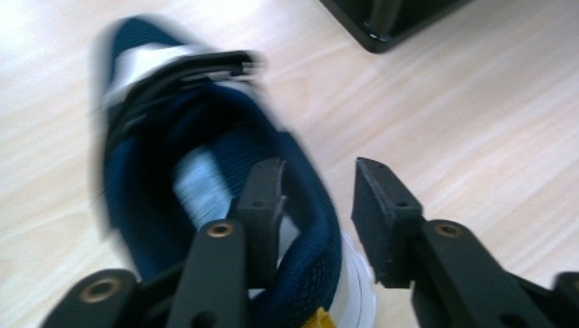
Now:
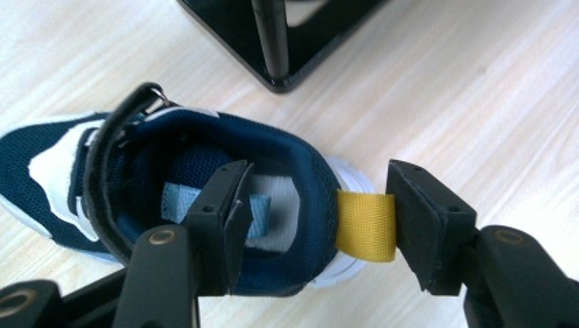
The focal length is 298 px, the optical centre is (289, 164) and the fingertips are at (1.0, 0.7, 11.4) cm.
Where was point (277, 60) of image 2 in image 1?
[383, 15]
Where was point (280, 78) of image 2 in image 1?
[380, 33]
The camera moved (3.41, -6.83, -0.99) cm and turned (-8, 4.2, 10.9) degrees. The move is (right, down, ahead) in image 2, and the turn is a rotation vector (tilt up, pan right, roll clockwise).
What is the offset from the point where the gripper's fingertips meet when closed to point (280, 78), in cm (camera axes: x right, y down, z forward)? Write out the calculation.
Match in image 1: (380, 33)
Lens distortion: small
Corrected for the turn = (380, 33) rotated by (8, -4.2, -10.9) degrees = (331, -31)
Parallax in y = -31 − 78 = -109 px
Pixels from centre = -31 − 164 = -195 px
Depth = (focal length × move down − pixels from centre × move ahead) / parallax = (298 × (-6.83) − (-195) × (-0.99)) / (-109) = (-2035.34 − 193.05) / (-109) = -2228.39 / (-109) = 20.4 cm
Right of the camera = (x − centre x) × depth / focal length = (280 − 289) × 20.4 / 298 = -0.6 cm
Down from the camera = (y − centre y) × depth / focal length = (78 − 164) × 20.4 / 298 = -5.9 cm
Offset = (right, down, depth) − fingertips = (-0.6, -5.9, 20.4) − (1.0, 0.7, 11.4) = (-1.6, -6.6, 9.0) cm
Between the fingers? no
